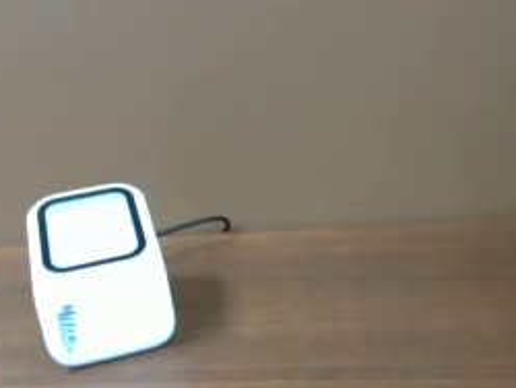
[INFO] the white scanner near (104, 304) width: 8.7cm
